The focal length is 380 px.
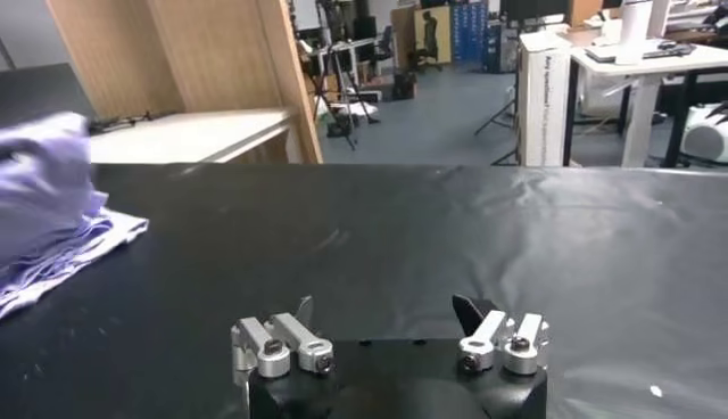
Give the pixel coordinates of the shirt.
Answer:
(51, 215)

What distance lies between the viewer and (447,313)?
38.9cm

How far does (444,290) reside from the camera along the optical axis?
16.68 inches

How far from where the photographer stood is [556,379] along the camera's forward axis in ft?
0.969

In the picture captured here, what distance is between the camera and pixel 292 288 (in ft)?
1.580

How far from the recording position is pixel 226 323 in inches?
17.15
